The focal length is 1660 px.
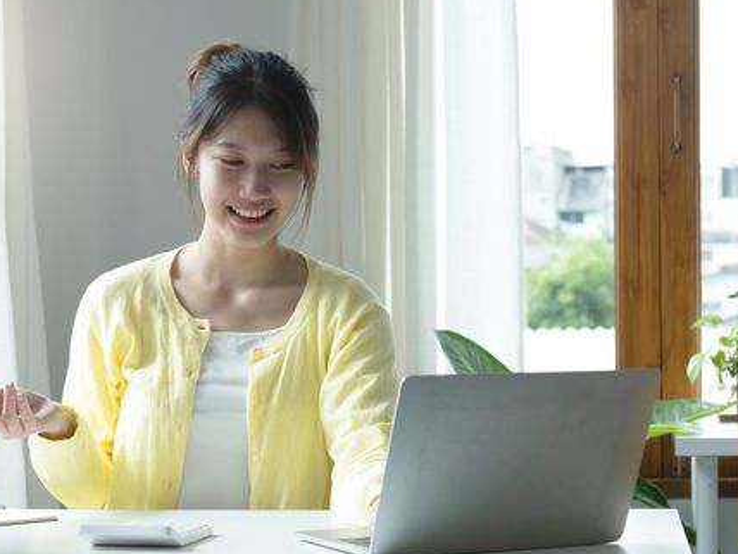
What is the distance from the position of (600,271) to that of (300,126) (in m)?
1.28

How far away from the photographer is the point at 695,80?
3416 mm

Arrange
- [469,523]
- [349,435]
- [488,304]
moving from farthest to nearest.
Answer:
[488,304] > [349,435] > [469,523]

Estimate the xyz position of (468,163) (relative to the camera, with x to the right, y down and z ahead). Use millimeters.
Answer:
(200, -229, 3333)

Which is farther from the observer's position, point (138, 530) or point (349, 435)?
point (349, 435)

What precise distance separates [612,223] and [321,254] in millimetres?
622

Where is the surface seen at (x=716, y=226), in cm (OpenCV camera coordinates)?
(73, -11, 345)

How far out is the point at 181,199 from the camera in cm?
354

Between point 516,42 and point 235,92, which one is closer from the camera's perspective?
point 235,92

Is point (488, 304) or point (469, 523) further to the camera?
point (488, 304)

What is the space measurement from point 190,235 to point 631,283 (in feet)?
3.06

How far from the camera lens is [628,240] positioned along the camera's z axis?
3435mm

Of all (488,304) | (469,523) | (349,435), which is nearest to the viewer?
(469,523)

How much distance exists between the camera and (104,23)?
356 centimetres

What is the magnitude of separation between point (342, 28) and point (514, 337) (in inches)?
28.1

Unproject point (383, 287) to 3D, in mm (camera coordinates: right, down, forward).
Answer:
(30, 21, 3359)

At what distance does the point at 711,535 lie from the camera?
280 cm

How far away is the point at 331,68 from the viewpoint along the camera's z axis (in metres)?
3.35

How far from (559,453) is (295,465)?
2.43 feet

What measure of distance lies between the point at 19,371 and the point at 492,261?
995mm

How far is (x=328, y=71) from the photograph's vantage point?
3357 mm

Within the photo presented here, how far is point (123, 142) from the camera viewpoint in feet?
11.7

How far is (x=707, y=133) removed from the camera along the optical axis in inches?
136
